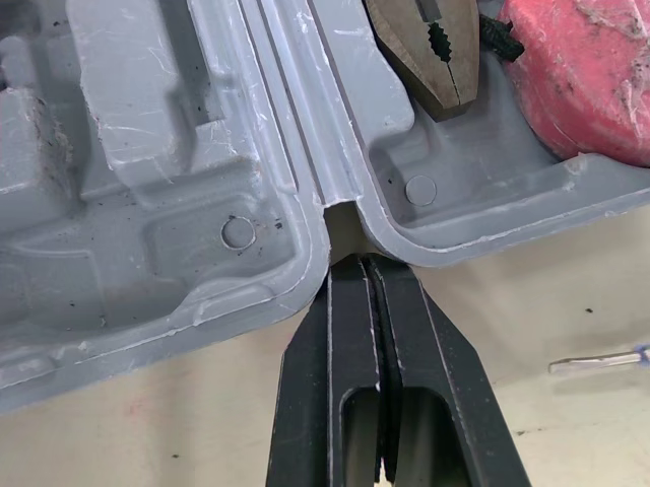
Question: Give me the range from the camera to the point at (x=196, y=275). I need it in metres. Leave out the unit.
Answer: 0.095

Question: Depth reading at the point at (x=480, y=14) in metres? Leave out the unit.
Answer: 0.099

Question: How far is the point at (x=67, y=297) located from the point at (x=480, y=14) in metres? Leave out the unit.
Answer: 0.123

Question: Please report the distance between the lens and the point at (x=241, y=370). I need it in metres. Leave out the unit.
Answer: 0.096

